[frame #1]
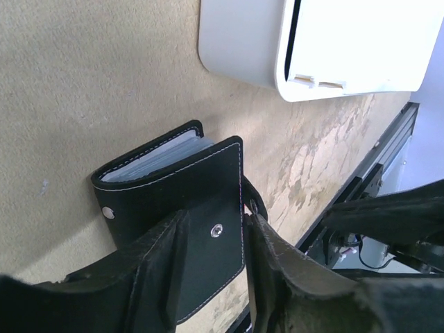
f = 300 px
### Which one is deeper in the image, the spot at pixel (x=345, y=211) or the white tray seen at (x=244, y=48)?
The spot at pixel (x=345, y=211)

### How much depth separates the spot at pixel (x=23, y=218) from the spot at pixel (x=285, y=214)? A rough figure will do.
About 0.19 m

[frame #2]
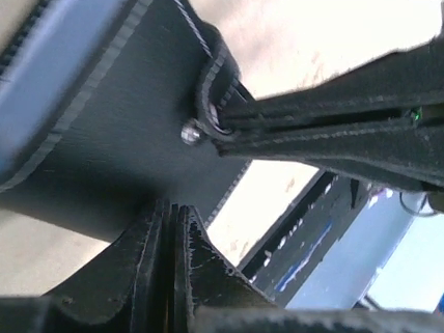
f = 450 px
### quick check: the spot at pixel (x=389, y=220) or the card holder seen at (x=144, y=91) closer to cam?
The card holder seen at (x=144, y=91)

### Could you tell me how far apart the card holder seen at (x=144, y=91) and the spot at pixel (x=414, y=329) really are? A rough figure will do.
About 0.09 m

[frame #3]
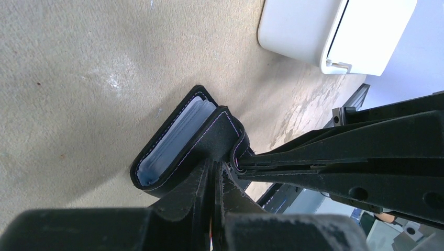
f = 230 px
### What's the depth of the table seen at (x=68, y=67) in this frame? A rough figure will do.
About 0.09 m

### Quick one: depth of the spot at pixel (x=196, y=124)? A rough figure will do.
About 0.15 m

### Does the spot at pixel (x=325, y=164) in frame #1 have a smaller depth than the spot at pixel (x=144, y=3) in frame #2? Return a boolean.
False

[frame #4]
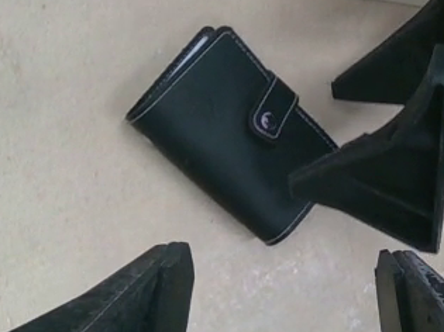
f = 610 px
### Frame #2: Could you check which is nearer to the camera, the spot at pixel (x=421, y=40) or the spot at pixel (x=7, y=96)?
The spot at pixel (x=7, y=96)

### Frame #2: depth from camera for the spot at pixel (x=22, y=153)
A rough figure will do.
About 0.11 m

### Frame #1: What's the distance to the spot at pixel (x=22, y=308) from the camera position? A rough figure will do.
About 0.04 m

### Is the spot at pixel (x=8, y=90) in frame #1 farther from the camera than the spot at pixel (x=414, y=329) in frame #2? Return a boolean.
True

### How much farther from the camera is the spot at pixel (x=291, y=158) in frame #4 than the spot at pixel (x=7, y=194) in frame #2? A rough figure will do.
0.23 m

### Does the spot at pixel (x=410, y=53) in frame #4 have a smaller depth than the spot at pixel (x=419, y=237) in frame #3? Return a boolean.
True

